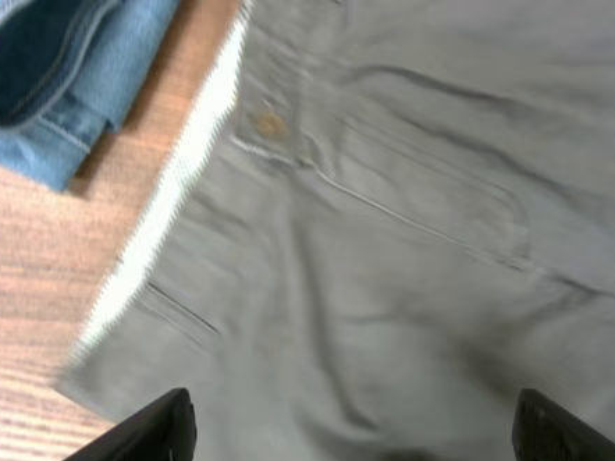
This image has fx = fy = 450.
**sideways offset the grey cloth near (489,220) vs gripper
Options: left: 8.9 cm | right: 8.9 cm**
right: 8.9 cm

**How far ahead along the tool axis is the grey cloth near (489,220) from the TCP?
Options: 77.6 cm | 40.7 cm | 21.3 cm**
21.3 cm

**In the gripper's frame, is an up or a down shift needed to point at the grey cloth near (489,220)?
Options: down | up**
down

